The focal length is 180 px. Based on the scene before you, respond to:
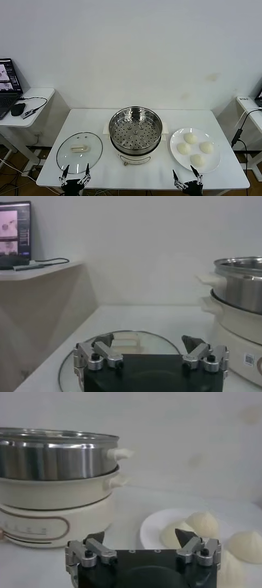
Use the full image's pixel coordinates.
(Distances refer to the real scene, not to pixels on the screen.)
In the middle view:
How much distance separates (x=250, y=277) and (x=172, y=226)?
18.55 inches

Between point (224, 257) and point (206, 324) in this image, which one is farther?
point (224, 257)

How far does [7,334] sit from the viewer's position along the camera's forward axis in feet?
3.30

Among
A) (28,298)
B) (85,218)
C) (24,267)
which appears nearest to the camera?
(24,267)

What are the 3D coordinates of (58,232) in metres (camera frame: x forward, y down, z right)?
(0.805, -0.274, -0.322)

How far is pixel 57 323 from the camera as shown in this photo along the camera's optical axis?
0.91 meters

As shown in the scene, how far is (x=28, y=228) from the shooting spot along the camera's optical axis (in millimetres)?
794

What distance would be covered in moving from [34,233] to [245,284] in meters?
0.88

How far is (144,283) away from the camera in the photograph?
76.8cm

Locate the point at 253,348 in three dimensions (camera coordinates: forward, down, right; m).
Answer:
(0.309, 0.101, 0.226)

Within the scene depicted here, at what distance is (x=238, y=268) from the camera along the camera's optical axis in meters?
0.30

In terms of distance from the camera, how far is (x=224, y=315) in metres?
0.36

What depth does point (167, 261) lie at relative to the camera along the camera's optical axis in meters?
0.73

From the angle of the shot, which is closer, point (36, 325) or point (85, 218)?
point (85, 218)

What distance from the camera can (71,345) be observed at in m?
0.50

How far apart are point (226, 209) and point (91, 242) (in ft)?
1.81

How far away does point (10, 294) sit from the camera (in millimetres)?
937

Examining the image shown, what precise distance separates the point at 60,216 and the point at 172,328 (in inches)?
26.34

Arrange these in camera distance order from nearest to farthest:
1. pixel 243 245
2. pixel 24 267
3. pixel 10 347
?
pixel 24 267
pixel 243 245
pixel 10 347

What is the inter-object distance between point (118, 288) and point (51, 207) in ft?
1.48

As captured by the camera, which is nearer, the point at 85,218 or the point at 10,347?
the point at 85,218

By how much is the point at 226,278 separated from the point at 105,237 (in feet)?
1.84

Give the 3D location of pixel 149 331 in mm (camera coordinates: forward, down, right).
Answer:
(552, 117, 58)
